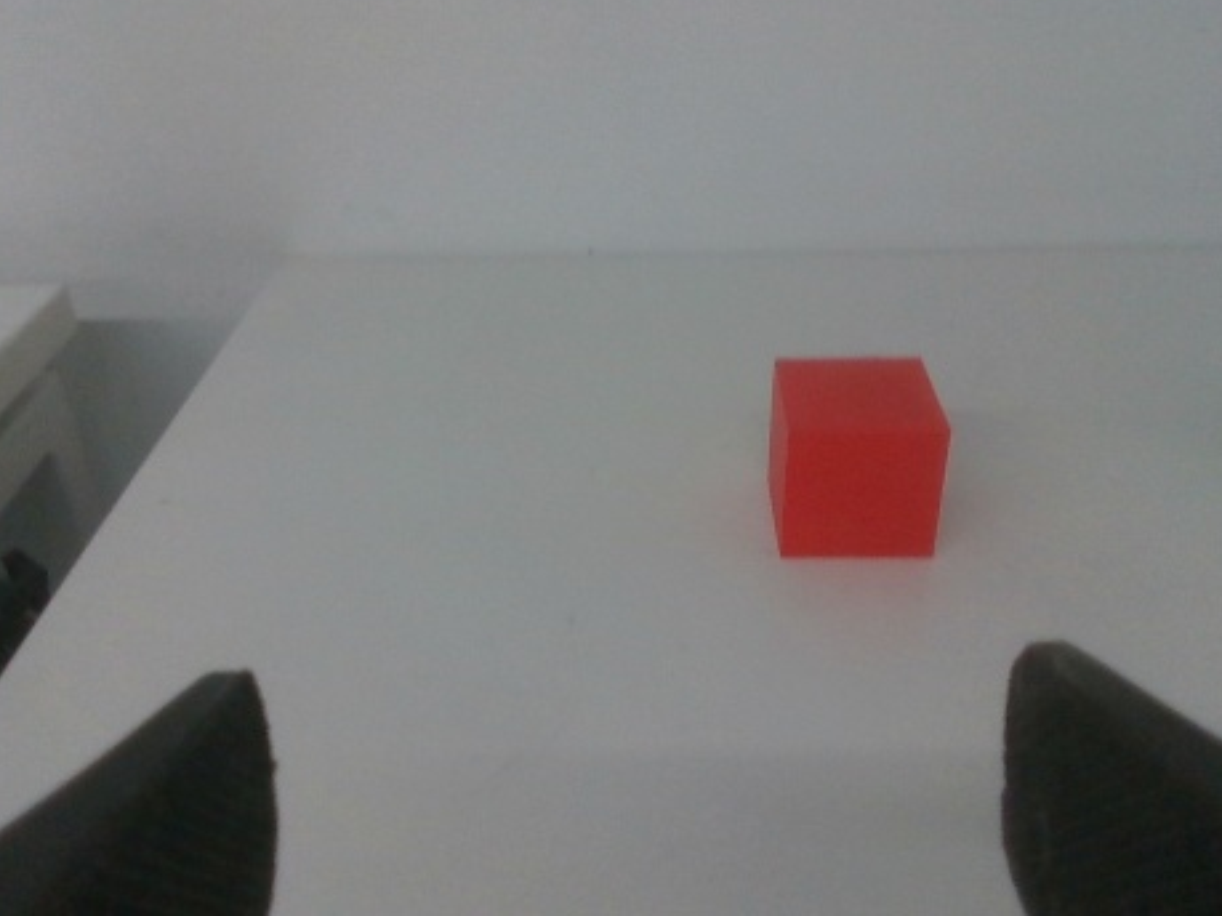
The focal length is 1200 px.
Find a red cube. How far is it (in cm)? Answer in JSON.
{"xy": [861, 435], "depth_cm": 38.2}
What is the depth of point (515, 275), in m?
0.64
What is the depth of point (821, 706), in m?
0.35
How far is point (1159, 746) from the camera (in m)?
0.09
